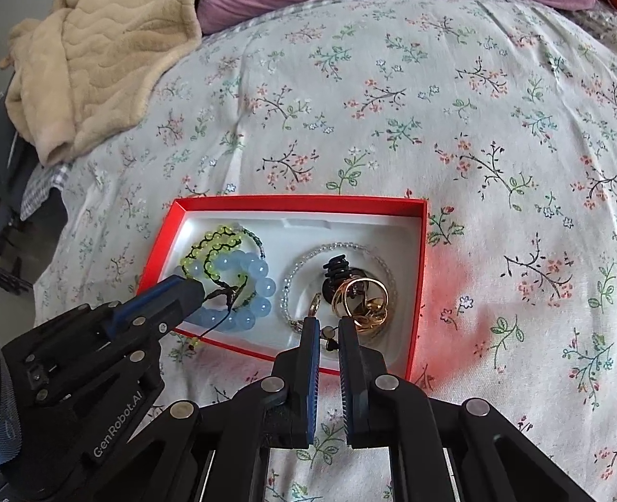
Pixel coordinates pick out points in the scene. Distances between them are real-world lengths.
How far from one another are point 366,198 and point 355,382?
106mm

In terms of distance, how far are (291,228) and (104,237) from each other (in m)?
0.298

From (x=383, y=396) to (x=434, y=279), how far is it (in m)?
0.129

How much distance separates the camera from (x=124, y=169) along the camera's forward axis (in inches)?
15.61

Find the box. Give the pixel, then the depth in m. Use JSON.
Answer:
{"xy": [291, 201], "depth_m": 0.177}

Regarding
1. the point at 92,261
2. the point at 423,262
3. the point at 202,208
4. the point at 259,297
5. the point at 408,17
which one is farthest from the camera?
the point at 92,261

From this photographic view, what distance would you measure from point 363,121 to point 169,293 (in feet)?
0.704

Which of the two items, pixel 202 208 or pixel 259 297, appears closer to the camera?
pixel 259 297

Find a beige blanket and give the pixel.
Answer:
(112,37)

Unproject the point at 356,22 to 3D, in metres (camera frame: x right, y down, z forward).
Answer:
(0.052, -0.281, 0.279)

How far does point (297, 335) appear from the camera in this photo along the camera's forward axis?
158 mm

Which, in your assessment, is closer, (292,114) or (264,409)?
(264,409)

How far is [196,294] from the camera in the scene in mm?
164

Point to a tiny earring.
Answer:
(328,335)

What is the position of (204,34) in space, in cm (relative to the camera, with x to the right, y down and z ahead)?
(-23.5, -46.3, 48.2)

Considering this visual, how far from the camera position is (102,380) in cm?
8.6

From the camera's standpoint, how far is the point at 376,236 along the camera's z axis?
0.162 metres

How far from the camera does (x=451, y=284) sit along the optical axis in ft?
0.562

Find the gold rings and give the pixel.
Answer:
[361,301]

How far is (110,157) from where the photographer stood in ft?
1.349

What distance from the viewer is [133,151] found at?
1.272ft
